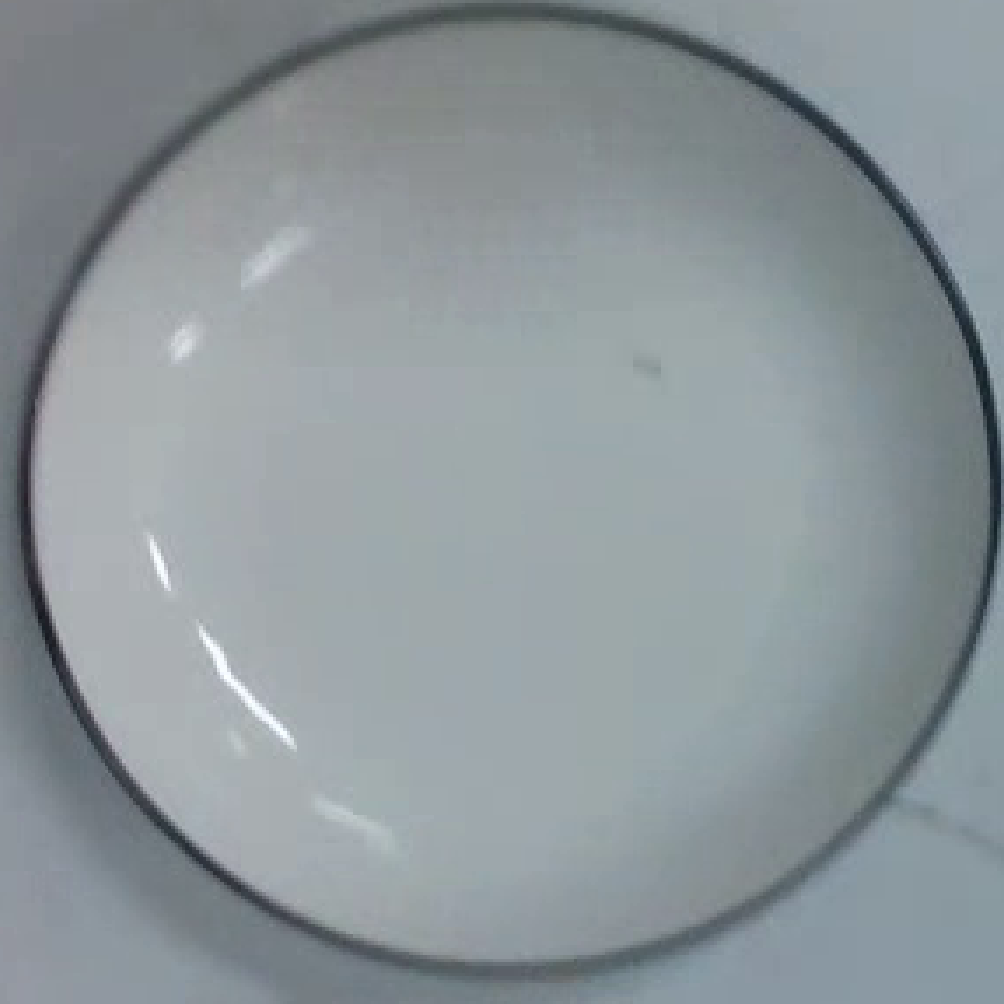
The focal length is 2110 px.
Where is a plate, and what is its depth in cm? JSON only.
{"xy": [502, 495], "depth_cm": 41.3}
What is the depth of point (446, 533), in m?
0.413
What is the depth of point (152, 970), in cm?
41.9
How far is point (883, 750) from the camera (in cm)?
40.3
